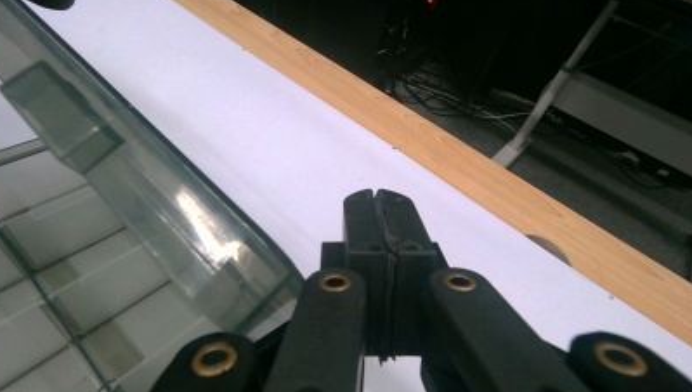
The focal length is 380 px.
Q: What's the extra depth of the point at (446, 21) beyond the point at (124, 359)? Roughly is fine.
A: Approx. 146 centimetres.
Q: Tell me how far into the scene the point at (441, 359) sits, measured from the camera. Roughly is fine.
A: Approx. 7 centimetres.
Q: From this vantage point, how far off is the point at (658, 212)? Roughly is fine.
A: Approx. 152 centimetres.
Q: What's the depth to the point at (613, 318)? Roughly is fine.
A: Approx. 26 centimetres.
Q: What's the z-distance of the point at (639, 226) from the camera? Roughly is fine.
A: Approx. 144 centimetres.
